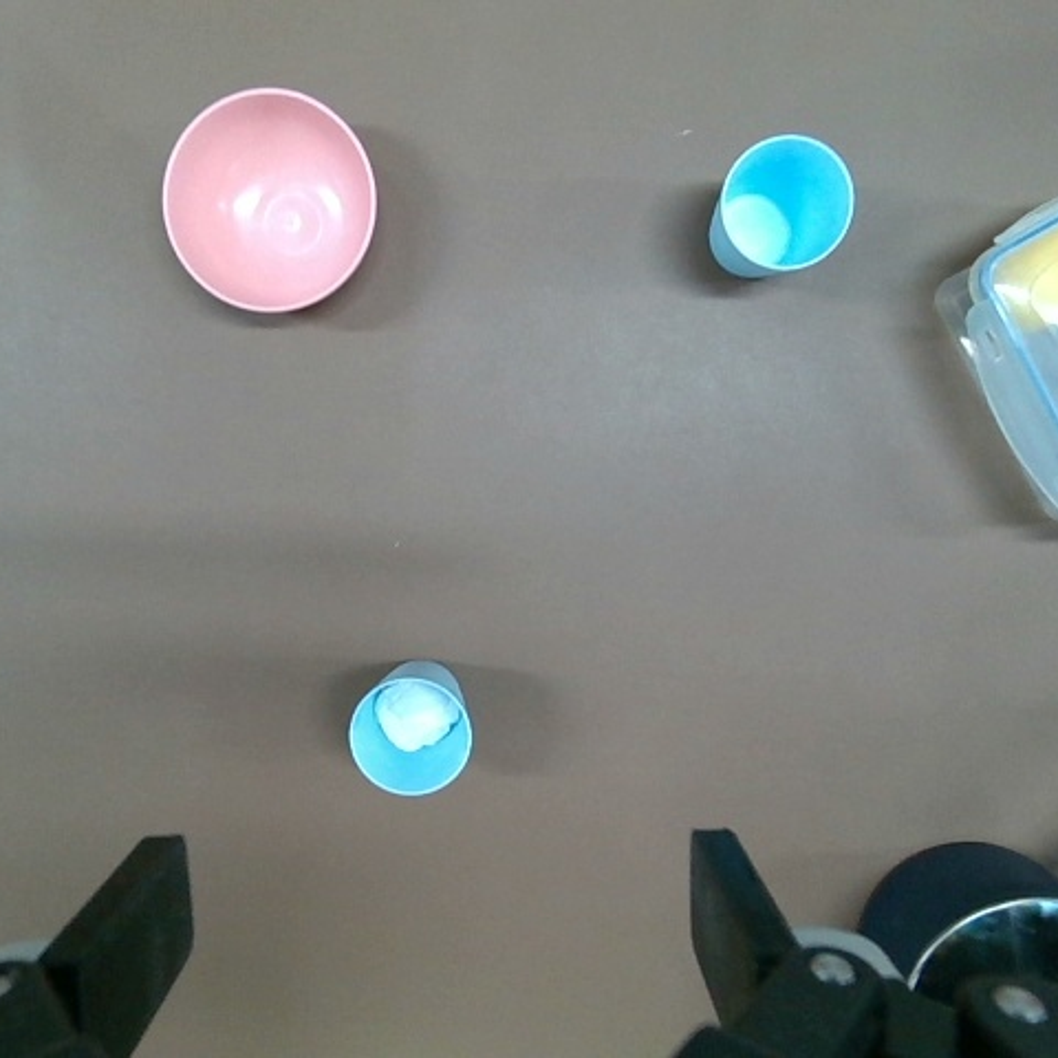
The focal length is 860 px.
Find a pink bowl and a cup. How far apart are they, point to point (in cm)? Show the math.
Pink bowl: pixel (270, 186), depth ≈ 56.1 cm
Cup: pixel (785, 208), depth ≈ 55.7 cm
Difference in the image plane ≈ 34.0 cm
Depth difference = 56.1 − 55.7 = 0.4 cm
Total distance = √(difference in the image plane² + depth difference²) = √(34.0² + 0.4²) = 34.0 cm
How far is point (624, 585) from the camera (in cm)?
59.8
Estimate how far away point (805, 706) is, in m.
0.60
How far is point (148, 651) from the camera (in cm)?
61.6
